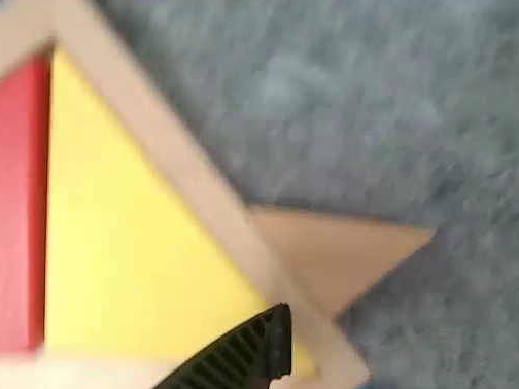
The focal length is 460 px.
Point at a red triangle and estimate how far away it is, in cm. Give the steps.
Position in the image: (11, 203)
Opposite edges: (10, 351), (19, 68)
Apparent span = √((19 − 10)² + (351 − 68)²) = 283 px
Physical span ≈ 6.8 cm
Depth = focal length × physical span ÷ apparent span = 460 × 6.8 ÷ 283 = 11.1 cm
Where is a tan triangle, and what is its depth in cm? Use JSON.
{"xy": [341, 255], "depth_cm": 11.8}
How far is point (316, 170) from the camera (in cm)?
12.0
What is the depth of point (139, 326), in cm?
12.1
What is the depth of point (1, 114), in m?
0.100
